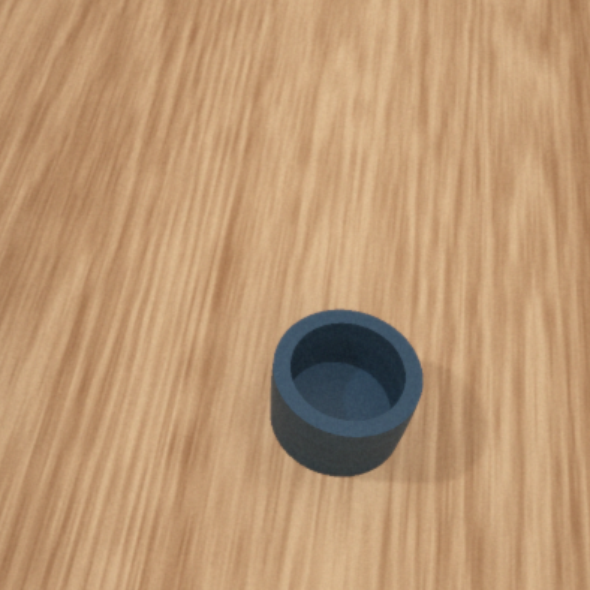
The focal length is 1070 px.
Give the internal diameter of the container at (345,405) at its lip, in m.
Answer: 0.026
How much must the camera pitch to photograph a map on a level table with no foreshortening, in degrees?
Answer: 37
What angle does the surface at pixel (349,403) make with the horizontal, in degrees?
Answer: 0
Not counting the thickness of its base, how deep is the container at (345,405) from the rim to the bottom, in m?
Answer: 0.016
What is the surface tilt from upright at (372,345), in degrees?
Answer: 2
